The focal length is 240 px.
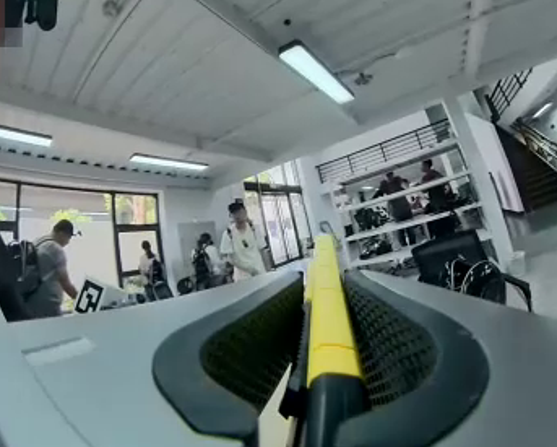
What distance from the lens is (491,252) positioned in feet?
9.344

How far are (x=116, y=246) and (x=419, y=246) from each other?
497.4 centimetres

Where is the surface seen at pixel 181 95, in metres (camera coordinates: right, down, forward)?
(-1.125, -1.338, 2.411)

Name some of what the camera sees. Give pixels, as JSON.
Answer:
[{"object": "knife", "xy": [323, 345]}]

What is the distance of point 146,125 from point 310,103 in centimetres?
221.0

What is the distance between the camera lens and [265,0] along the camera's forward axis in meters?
1.332

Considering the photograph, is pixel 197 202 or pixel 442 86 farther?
pixel 197 202

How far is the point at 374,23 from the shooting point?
63.90 inches

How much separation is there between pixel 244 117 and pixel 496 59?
3.961 metres

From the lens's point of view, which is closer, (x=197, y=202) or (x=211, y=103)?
(x=211, y=103)

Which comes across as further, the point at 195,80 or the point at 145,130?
the point at 145,130

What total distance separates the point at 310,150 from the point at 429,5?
3.092 metres

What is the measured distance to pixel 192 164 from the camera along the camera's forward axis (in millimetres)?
3664

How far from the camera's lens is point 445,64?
2332 millimetres

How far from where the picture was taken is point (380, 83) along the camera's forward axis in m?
2.729

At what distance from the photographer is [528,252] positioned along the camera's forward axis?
2558mm

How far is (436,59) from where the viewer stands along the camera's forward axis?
87.68 inches

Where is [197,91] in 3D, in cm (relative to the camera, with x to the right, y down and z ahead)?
(-94.3, -138.0, 240.9)
